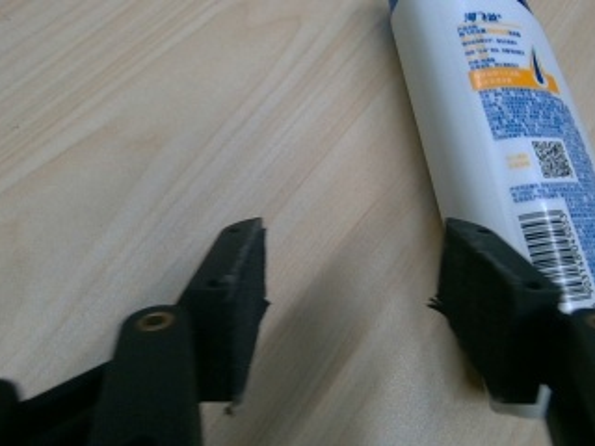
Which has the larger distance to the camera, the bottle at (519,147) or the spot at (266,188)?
The spot at (266,188), it's more distant.

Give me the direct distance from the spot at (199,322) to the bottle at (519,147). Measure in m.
It comes to 0.106 metres.

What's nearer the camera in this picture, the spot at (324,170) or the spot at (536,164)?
The spot at (536,164) is in front.

